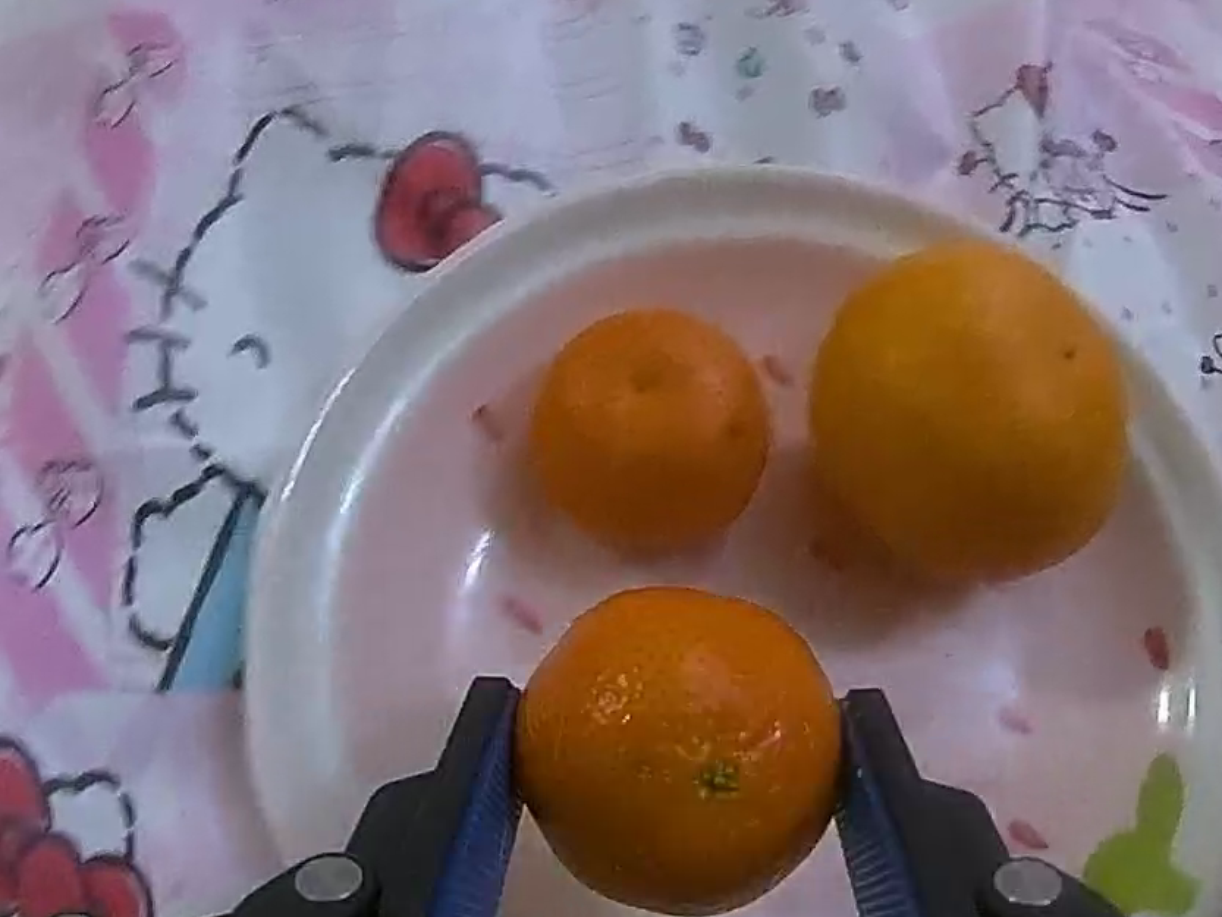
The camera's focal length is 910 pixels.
If a lamp at the camera lit two equally pale objects, which would get less light, the orange mandarin at pixel (x=678, y=751) or the bigger orange at pixel (x=967, y=407)?
the bigger orange
Because of the bigger orange at pixel (x=967, y=407), which side of the frame is the risky lane, right or left?
right
To get the bigger orange at pixel (x=967, y=407) out of the picture by the longest sideways route, do I slide it left or right?
left
